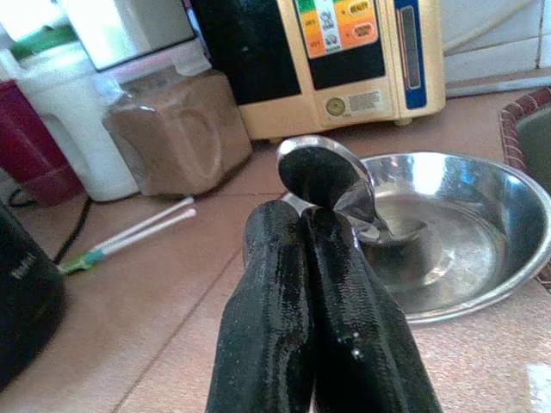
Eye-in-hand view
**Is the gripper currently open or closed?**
The gripper's two fingers are closed together.

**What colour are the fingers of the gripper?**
Black.

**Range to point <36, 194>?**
Looks like 479 mm.

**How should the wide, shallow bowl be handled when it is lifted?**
Grip the rim and keep it level.

